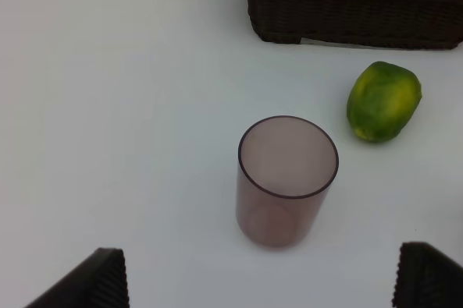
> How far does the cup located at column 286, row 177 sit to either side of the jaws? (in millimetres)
right: 28
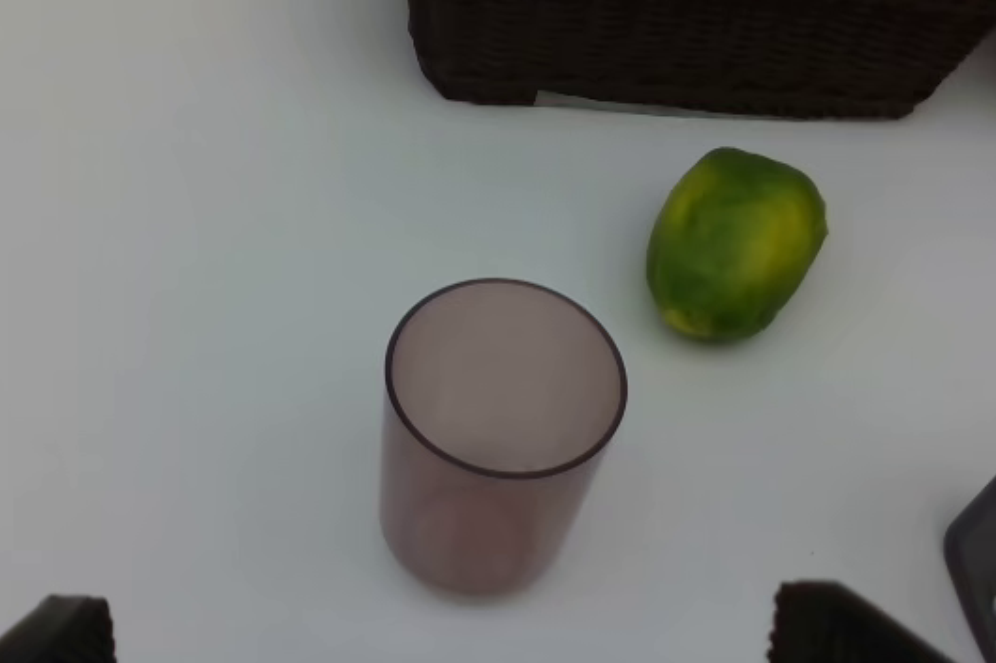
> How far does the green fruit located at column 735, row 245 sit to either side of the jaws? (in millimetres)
right: 119
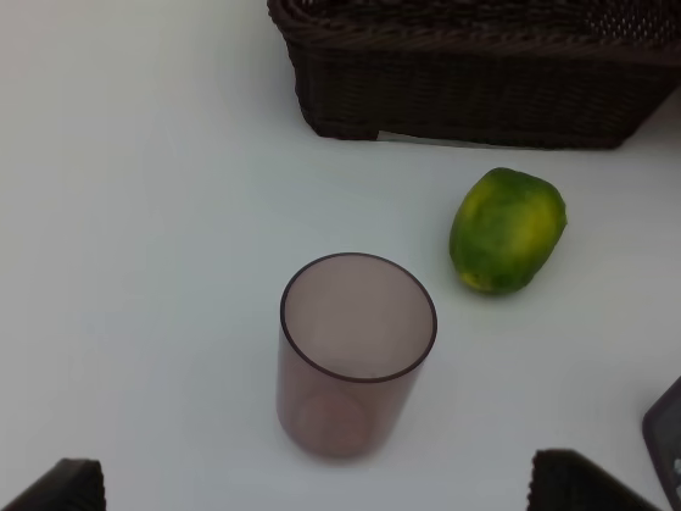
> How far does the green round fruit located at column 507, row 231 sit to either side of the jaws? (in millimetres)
right: 119
